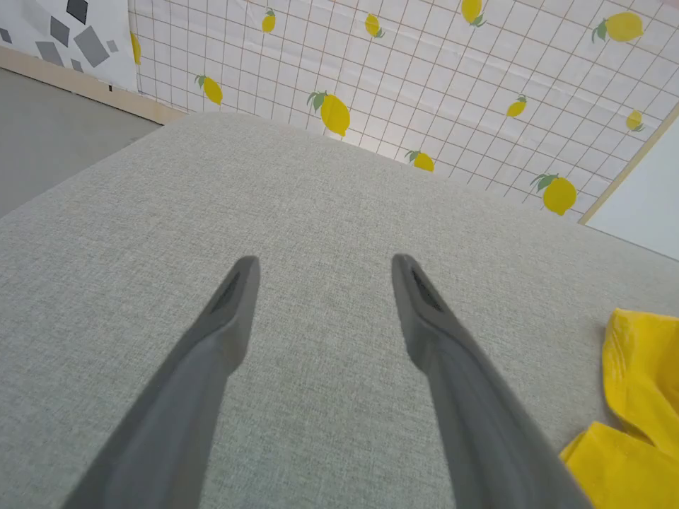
<question>Q: distance between pixel (324, 488) and pixel (499, 478)?
1) 166 mm
2) 107 mm
3) 69 mm
4) 258 mm</question>
<answer>2</answer>
<question>depth of pixel (142, 259)
1) 208 mm
2) 96 mm
3) 449 mm</question>
<answer>1</answer>
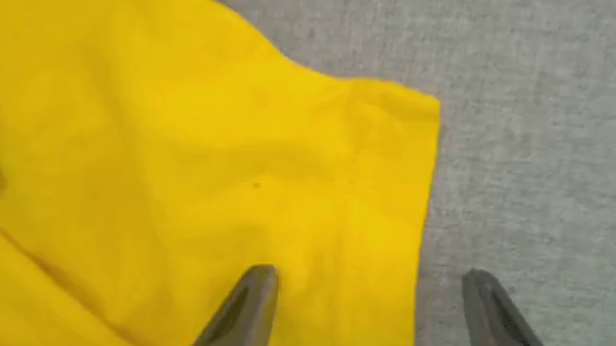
<question>Q: distance between pixel (77, 245) and pixel (380, 39)?
1) 277 mm
2) 100 mm
3) 461 mm
4) 166 mm</question>
<answer>2</answer>
<question>depth of pixel (69, 187)
1) 321 mm
2) 212 mm
3) 140 mm
4) 486 mm</question>
<answer>3</answer>
